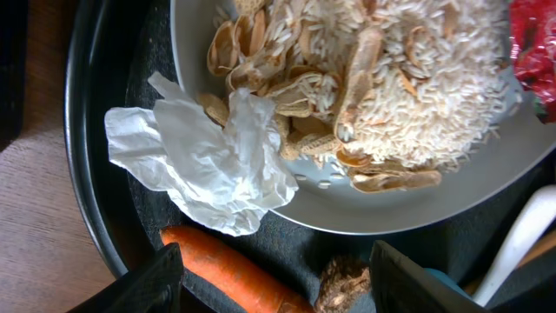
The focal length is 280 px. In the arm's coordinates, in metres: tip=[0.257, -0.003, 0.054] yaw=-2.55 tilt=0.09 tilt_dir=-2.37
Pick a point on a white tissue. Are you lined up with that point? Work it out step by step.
White tissue: pixel (221, 173)
Going straight down, the gripper lands at: (271, 211)
Gap right in the image ≈ -0.018 m
Gap up in the image ≈ 0.027 m
Image right, in the arm's axes = (cos(yaw), sin(yaw)) = (cos(-2.55), sin(-2.55)) = (-0.830, -0.558)
Image up, in the arm's axes = (-sin(yaw), cos(yaw)) = (0.558, -0.830)
Move = gap right × image right + gap up × image up = -0.018 × (-0.830, -0.558) + 0.027 × (0.558, -0.830) = (0.030, -0.012) m
Target = tip + move = (0.257, -0.003) + (0.030, -0.012) = (0.287, -0.015) m
Length of the move = √(0.030² + (-0.012)²) = 0.032 m
Lined up (within 0.02 m)? 0.032 ≥ 0.02, so no
